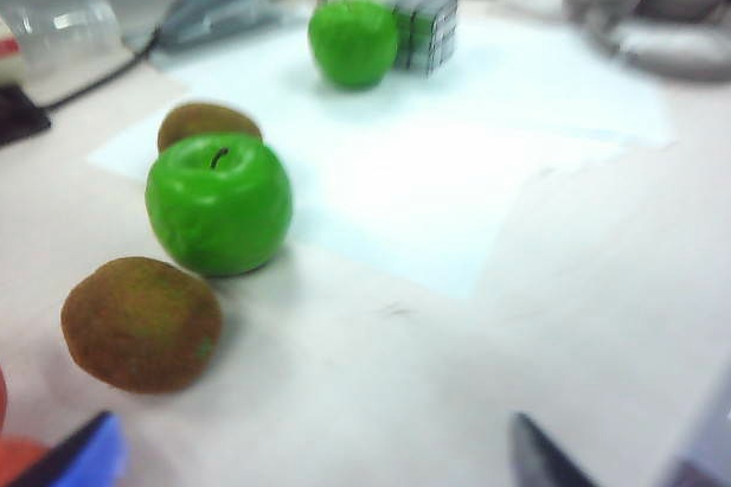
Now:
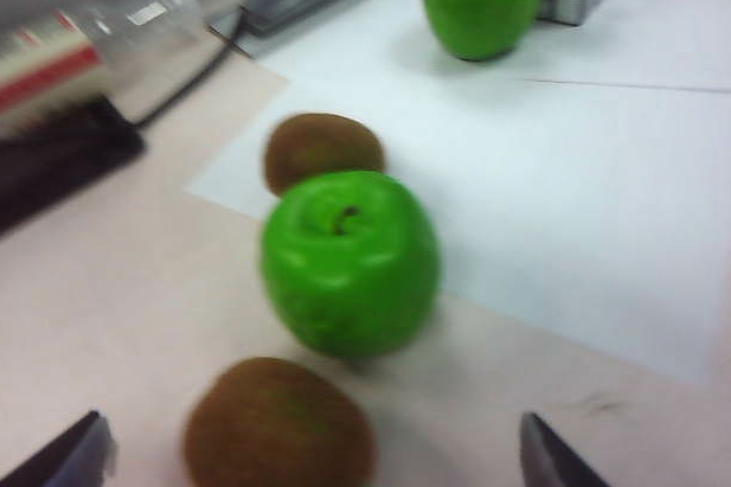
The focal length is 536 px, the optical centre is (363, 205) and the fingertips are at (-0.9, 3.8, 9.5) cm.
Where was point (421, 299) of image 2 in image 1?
[274, 225]
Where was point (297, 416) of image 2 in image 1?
[164, 285]
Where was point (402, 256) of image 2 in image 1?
[260, 186]
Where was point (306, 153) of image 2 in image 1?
[196, 125]
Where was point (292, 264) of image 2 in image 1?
[173, 186]
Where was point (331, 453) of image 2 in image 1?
[189, 309]
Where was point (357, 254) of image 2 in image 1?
[225, 182]
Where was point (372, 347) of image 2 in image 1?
[233, 265]
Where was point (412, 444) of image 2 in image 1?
[254, 336]
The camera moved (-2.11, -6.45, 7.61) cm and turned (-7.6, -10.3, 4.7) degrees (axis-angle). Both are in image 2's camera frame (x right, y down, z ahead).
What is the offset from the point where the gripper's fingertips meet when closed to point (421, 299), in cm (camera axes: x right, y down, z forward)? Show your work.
Match in image 1: (274, 225)
Lens distortion: small
With the camera's turn undone = (274, 225) rotated by (7.6, 10.3, -4.7) degrees = (370, 157)
Parallax in y = 157 - 299 = -142 px
Pixels from centre = 157 - 205 = -48 px
Depth = (focal length * move down - pixels from centre * move ahead) / parallax = (536 * (-6.45) - (-48) * 7.61) / (-142) = (-3457.2 - (-365.28)) / (-142) = -3091.92 / (-142) = 21.8 cm
Right of the camera = (x - centre x) * depth / focal length = (421 - 363) * 21.8 / 536 = 2.4 cm
Down from the camera = (y - centre y) * depth / focal length = (299 - 205) * 21.8 / 536 = 3.8 cm
From the fingertips = (right, down, depth) - fingertips = (2.4, 3.8, 21.8) - (-0.9, 3.8, 9.5) = (3.3, 0.0, 12.3) cm
Is that point where the fingertips would close? no
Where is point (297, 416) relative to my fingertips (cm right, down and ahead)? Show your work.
Match in image 1: (164, 285)
Lens distortion: small
With the camera's turn undone = (164, 285) rotated by (7.6, 10.3, -4.7) degrees = (273, 222)
Parallax in y = 222 - 416 = -194 px
Pixels from centre = 222 - 205 = 17 px
Depth = (focal length * move down - pixels from centre * move ahead) / parallax = (536 * (-6.45) - 17 * 7.61) / (-194) = (-3457.2 - 129.37) / (-194) = -3586.57 / (-194) = 18.5 cm
Right of the camera = (x - centre x) * depth / focal length = (297 - 363) * 18.5 / 536 = -2.3 cm
Down from the camera = (y - centre y) * depth / focal length = (416 - 205) * 18.5 / 536 = 7.3 cm
From the fingertips = (right, down, depth) - fingertips = (-2.3, 7.3, 18.5) - (-0.9, 3.8, 9.5) = (-1.4, 3.5, 9.0) cm
Is that point where the fingertips would close? no
